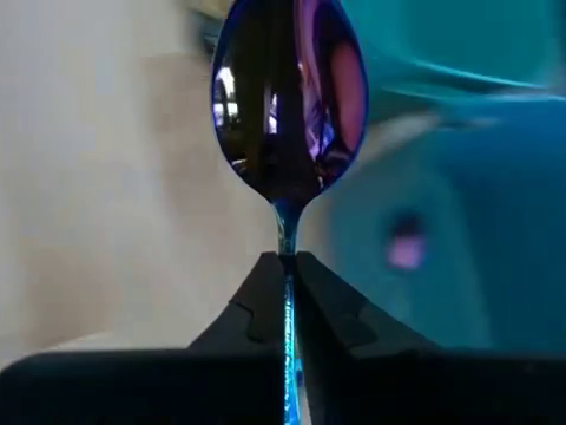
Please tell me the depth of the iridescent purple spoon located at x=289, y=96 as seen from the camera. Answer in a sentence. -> That's 9.8 cm.
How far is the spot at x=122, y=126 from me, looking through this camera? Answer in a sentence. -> Its depth is about 24.9 cm.
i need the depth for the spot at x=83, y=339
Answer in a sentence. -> Its depth is about 21.6 cm.
